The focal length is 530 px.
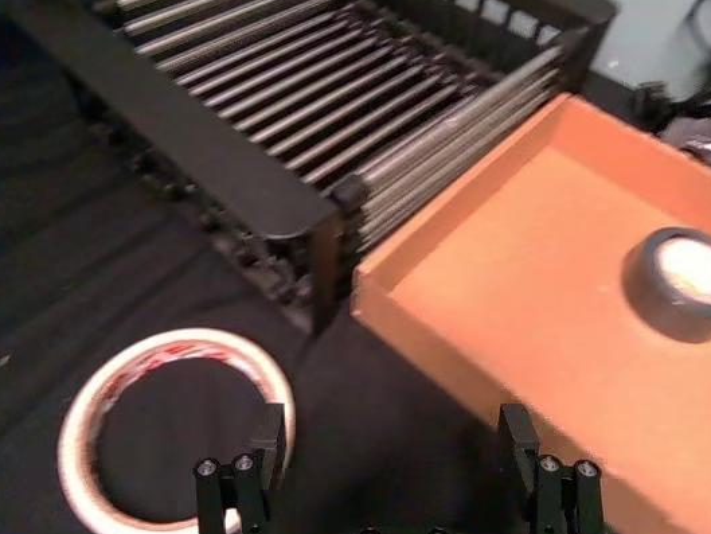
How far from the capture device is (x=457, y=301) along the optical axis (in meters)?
0.28

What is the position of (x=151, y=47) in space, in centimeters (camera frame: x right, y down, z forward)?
(-12.7, -13.7, 33.1)

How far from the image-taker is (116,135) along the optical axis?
33.1 cm

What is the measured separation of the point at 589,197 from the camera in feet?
1.08

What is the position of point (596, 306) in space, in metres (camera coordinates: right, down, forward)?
(0.130, 0.021, 0.280)

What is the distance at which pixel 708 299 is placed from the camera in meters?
0.25

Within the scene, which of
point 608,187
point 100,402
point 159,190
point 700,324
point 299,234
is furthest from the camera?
point 608,187

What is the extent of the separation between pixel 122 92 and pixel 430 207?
0.15 m

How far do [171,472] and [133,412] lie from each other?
0.03 meters

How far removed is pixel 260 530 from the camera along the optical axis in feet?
0.47

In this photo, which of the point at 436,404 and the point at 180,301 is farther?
the point at 180,301

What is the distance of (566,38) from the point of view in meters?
0.30

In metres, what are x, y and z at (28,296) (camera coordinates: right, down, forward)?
(-0.163, 0.015, 0.269)

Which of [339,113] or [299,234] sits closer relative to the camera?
[299,234]

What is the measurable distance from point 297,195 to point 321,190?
0.12m

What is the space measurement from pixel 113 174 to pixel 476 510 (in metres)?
0.28

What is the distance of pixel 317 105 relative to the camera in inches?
13.92

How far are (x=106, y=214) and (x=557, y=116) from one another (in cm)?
28.0

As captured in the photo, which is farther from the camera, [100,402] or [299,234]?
[100,402]

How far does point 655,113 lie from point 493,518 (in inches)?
11.81

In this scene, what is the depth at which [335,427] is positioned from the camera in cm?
23.5

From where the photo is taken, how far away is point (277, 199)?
0.20 meters

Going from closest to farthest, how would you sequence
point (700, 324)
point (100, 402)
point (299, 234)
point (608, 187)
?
point (299, 234), point (100, 402), point (700, 324), point (608, 187)
